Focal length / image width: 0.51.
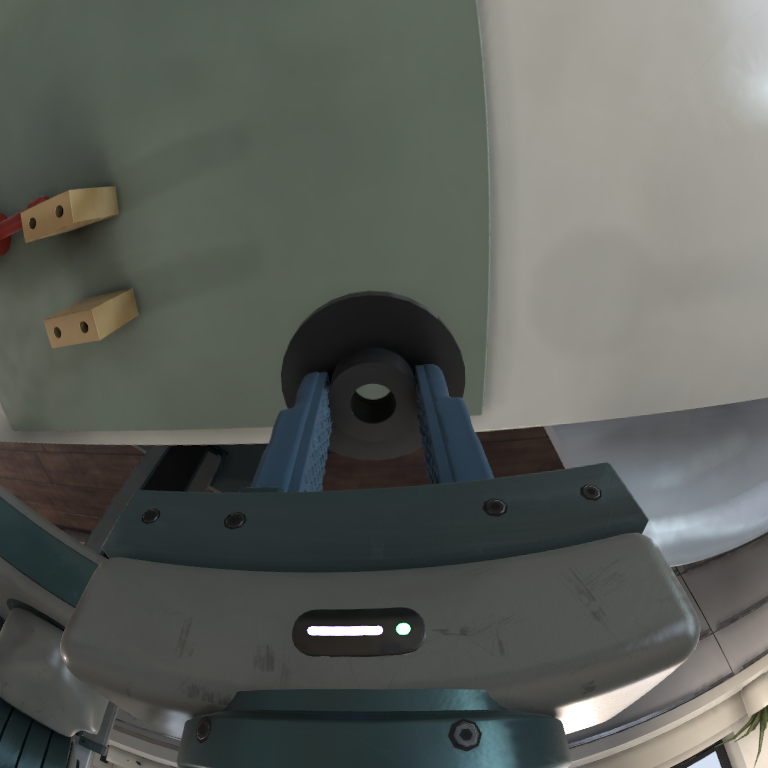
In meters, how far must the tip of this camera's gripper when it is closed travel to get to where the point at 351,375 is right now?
0.019

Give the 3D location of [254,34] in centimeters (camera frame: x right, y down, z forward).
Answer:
(-6.8, -18.4, 13.8)

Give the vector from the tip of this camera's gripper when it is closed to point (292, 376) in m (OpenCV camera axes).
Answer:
(-0.034, -0.005, -0.001)

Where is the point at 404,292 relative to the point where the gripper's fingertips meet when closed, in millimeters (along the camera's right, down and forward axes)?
(16, -52, 44)

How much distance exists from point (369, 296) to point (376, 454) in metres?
0.076

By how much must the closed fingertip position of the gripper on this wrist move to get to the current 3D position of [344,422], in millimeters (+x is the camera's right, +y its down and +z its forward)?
(-11, 13, -7)

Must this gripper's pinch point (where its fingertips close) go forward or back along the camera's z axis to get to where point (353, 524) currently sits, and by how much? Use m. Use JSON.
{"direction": "back", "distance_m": 0.096}

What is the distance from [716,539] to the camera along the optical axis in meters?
0.259

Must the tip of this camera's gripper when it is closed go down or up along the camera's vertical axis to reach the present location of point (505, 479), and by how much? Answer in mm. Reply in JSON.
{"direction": "down", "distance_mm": 17}

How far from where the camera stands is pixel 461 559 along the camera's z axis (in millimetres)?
60

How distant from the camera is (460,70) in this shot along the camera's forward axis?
15.2 centimetres

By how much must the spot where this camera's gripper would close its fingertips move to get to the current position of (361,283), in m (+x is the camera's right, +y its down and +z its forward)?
(-0.008, -0.057, 0.042)

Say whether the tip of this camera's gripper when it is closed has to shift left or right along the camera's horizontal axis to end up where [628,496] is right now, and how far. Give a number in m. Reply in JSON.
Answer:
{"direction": "right", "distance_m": 0.054}

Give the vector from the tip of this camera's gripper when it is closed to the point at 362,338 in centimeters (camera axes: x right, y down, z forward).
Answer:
(-0.4, -2.1, -0.8)

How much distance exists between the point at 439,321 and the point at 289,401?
0.074 metres

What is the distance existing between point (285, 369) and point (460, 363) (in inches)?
2.92

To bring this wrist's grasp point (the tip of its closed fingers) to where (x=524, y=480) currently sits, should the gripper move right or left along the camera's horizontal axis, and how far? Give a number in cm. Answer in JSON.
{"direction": "right", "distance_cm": 3.3}

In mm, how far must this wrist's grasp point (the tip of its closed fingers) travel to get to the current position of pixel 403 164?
116

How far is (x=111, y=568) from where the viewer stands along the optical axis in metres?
0.055

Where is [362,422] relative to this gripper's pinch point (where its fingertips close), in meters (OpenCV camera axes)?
(-0.004, 0.013, -0.007)
